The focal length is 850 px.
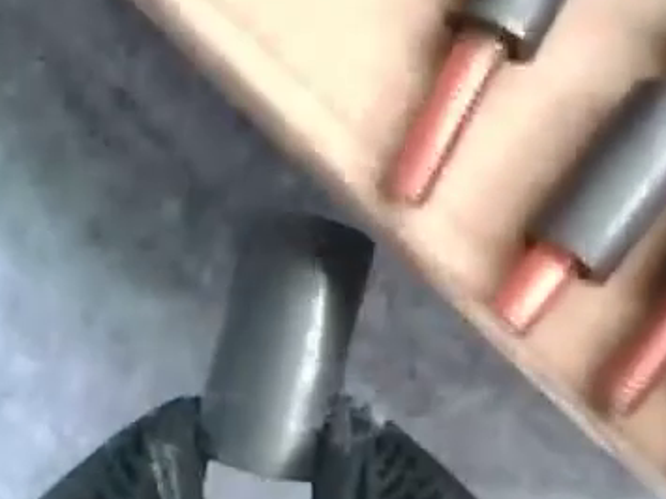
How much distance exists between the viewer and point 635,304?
0.16 metres

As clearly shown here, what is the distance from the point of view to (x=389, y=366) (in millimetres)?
156

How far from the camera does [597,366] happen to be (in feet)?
0.51

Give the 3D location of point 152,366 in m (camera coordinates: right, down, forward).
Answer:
(-0.034, 0.022, 0.161)

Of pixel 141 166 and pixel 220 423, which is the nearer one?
pixel 220 423

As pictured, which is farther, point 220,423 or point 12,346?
point 12,346

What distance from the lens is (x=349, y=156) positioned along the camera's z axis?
151 mm

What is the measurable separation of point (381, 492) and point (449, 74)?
74 millimetres

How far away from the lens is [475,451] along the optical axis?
6.23 inches

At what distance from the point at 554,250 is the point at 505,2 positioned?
0.137ft

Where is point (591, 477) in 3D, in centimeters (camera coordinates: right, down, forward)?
(4.9, 4.3, 16.1)

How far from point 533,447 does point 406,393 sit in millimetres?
27

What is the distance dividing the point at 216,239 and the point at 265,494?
0.05 metres

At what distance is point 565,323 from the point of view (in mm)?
156

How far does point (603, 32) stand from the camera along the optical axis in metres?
0.15

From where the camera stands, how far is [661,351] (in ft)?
0.48

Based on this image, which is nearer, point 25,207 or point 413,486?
point 413,486

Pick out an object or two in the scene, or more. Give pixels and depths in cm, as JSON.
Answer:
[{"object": "dark sleeve", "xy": [286, 331], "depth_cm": 11.8}]
